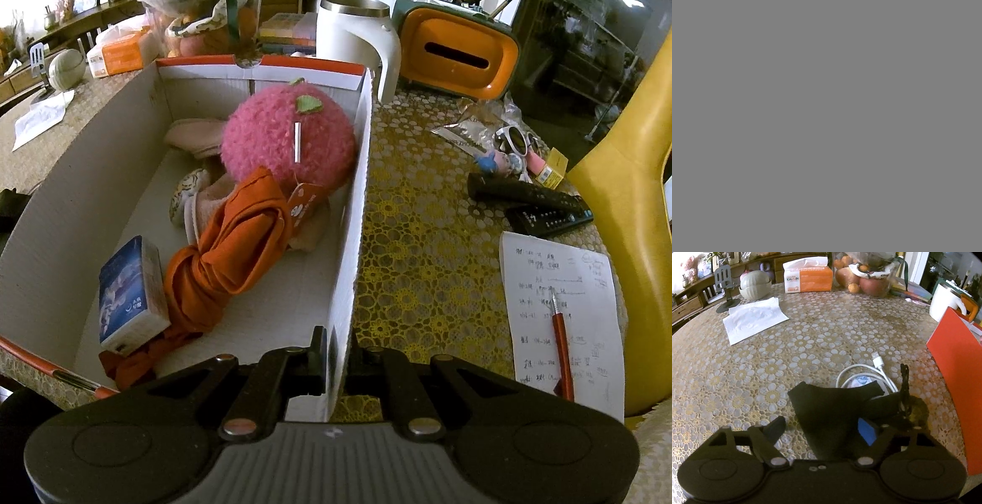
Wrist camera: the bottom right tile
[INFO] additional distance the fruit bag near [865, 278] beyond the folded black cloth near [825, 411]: 18.1 centimetres
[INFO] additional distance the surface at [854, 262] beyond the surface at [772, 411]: 16.5 centimetres
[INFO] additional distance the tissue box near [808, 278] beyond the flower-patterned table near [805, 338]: 8.3 centimetres
